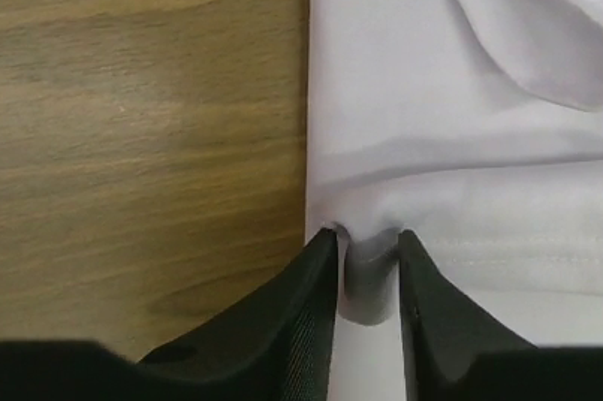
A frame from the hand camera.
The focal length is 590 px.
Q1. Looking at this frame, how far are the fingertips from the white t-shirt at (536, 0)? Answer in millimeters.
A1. About 81 millimetres straight-line.

